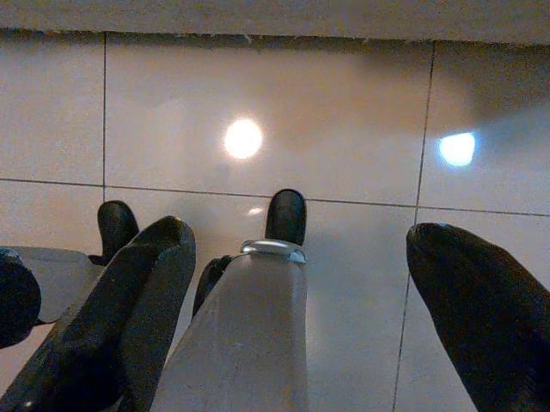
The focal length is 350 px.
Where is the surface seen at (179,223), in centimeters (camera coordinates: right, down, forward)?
(-2.6, 0.5, 9.9)

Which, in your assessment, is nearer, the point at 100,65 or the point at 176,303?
the point at 176,303

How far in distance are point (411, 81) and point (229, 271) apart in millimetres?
478

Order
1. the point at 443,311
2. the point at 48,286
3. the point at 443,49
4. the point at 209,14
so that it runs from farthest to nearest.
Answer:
the point at 443,49
the point at 209,14
the point at 48,286
the point at 443,311

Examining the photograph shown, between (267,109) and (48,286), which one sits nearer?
(48,286)

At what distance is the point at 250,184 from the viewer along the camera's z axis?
61.6 cm

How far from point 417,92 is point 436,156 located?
0.11 m

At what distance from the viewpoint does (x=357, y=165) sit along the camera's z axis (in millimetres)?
598

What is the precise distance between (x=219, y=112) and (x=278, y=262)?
377mm

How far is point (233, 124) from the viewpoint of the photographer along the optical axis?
0.60 meters

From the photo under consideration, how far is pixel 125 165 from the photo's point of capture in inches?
24.55

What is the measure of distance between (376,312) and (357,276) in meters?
0.07

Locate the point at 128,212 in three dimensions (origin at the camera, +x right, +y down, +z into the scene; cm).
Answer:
(-26.3, 1.3, 63.9)

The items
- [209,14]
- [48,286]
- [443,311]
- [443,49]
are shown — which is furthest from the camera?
[443,49]

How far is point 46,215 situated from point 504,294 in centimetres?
73.3

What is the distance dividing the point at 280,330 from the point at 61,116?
0.62m

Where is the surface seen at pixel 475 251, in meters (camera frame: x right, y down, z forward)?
(0.045, 0.010, 0.078)

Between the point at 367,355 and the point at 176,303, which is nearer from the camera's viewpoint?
the point at 176,303

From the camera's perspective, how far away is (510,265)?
0.07 meters

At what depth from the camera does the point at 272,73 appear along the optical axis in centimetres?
58.5

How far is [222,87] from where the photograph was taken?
596 mm

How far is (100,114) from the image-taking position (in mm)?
616

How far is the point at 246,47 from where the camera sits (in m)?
0.58
